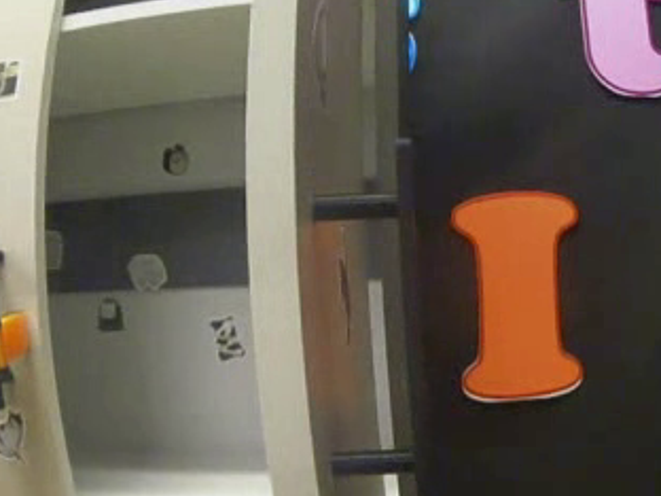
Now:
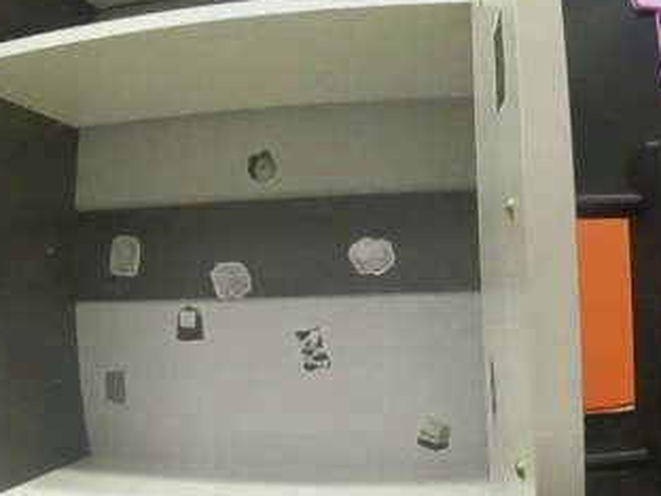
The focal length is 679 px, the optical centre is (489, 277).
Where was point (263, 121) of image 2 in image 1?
[175, 116]
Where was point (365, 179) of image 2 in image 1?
hidden
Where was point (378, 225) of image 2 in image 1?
hidden
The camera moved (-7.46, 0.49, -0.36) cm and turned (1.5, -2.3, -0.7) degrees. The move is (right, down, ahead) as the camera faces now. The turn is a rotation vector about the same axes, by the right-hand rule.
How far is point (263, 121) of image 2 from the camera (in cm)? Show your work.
In image 1: (175, 116)
Lens distortion: too large to triangulate
Depth by eye ≈ 76.6 cm
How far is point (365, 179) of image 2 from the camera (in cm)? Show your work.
In image 1: hidden, so can't triangulate
Depth by eye ≈ 76.8 cm
